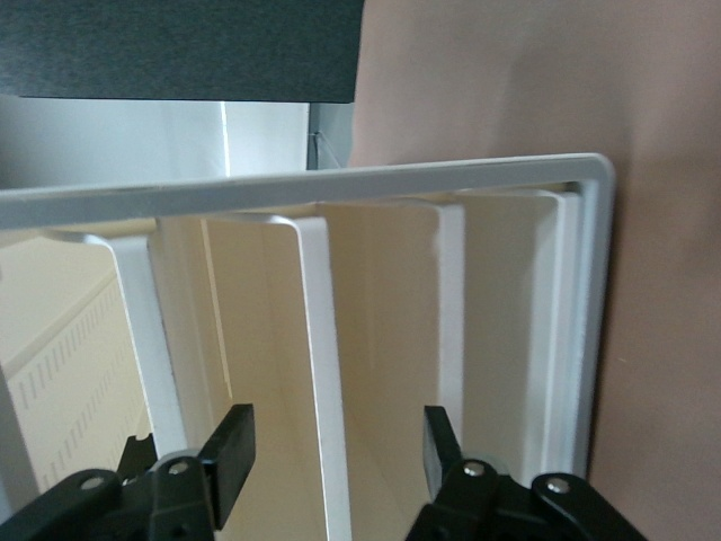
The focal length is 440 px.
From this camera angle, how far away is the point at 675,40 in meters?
0.19

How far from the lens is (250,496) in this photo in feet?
1.13

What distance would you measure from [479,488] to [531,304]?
6.83 inches

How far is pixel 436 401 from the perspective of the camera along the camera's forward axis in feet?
0.73

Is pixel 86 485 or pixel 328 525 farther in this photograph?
pixel 328 525

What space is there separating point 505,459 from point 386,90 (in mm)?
406

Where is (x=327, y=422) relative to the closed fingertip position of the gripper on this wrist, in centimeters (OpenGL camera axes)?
(-0.6, -0.4, -3.1)

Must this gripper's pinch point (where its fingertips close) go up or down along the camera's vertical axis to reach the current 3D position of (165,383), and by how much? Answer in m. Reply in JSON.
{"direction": "up", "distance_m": 0.020}

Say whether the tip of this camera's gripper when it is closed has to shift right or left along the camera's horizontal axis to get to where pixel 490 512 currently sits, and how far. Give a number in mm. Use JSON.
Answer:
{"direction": "right", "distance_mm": 40}

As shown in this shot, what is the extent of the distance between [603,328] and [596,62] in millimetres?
143

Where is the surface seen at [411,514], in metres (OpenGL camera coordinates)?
(0.033, -0.167, -0.303)

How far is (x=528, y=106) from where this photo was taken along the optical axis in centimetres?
28.2

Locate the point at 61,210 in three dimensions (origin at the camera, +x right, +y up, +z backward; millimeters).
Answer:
(-104, 22, -149)

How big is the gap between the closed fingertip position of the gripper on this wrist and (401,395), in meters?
0.10

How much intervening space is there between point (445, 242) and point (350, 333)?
12.5 cm

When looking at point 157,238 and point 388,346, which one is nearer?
point 157,238

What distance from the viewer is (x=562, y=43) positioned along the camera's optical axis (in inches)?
9.85

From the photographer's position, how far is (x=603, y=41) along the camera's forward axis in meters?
0.23

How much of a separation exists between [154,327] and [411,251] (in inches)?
4.88

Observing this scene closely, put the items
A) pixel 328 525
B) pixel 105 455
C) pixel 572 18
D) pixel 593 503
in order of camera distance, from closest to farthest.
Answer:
pixel 593 503 < pixel 328 525 < pixel 572 18 < pixel 105 455

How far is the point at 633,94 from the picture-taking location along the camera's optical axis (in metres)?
0.21

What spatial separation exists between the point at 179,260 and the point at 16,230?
7.6cm

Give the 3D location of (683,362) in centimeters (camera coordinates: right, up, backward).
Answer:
(14.6, -4.0, -19.9)

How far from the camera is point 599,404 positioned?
0.809 feet

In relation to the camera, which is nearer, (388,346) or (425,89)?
(388,346)

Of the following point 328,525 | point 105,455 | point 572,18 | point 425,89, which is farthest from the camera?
point 425,89

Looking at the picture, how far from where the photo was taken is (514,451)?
0.29 meters
